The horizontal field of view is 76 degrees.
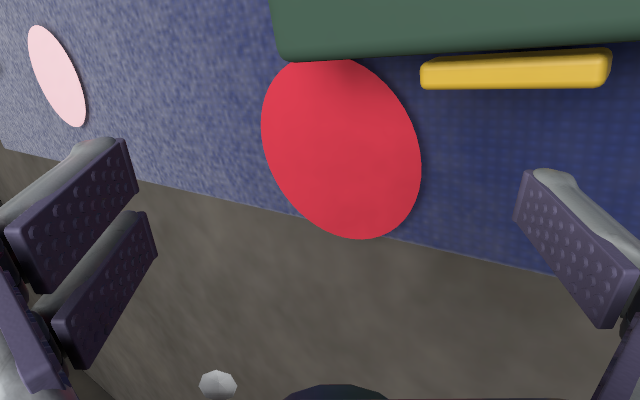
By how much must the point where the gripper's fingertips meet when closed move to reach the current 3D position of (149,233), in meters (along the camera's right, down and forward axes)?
(-0.060, 0.012, 0.004)

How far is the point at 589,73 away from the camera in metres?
0.165

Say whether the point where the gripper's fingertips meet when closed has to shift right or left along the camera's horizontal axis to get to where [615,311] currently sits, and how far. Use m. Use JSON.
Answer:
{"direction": "right", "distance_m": 0.063}

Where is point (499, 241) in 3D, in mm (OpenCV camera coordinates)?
(127, 29, 290)

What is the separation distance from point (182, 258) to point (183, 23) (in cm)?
37.2

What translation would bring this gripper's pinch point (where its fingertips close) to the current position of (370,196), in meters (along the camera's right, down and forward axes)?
(0.039, -0.002, 0.204)

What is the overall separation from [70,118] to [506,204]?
63.8cm

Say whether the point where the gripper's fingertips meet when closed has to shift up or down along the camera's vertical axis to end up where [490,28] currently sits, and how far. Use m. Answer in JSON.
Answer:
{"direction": "up", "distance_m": 0.070}

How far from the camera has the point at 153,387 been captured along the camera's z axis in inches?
42.85

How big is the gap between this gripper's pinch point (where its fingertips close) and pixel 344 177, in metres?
0.214

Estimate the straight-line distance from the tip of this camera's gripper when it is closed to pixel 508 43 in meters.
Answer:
0.107

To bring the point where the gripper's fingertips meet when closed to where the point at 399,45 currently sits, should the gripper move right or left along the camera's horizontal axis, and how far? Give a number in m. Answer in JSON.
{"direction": "right", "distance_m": 0.036}

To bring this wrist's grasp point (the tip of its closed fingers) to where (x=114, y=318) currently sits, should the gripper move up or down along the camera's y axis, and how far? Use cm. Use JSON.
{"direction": "down", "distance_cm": 3.5}

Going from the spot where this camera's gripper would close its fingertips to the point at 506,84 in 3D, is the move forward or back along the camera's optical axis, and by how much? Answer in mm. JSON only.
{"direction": "forward", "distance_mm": 52}

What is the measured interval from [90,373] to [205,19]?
165.2cm

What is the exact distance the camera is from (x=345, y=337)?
18.52 inches

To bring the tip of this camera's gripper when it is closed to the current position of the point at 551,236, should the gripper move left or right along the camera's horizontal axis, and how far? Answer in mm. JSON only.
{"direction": "right", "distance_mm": 60}

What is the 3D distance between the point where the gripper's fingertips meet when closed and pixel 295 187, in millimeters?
257

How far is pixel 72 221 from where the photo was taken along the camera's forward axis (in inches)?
3.86

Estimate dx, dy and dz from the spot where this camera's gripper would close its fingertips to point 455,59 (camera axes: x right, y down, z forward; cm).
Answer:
(6.3, -6.7, 6.7)
